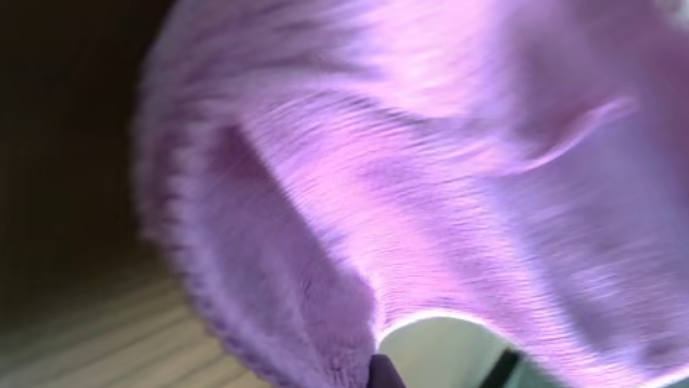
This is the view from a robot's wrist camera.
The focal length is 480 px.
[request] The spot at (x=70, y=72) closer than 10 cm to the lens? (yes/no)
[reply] yes
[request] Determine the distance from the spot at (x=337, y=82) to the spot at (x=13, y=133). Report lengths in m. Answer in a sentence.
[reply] Measured point to point, the spot at (x=337, y=82) and the spot at (x=13, y=133) are 0.064 m apart.
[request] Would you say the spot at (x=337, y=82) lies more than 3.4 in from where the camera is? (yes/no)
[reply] yes
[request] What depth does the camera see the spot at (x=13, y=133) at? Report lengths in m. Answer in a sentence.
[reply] Relative to the camera, the spot at (x=13, y=133) sits at a depth of 0.068 m.
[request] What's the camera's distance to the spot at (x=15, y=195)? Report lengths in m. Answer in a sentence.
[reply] The spot at (x=15, y=195) appears at a camera distance of 0.071 m.
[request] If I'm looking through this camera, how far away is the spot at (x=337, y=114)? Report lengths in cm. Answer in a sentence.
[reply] Seen from the camera, the spot at (x=337, y=114) lies at a depth of 11.4 cm.
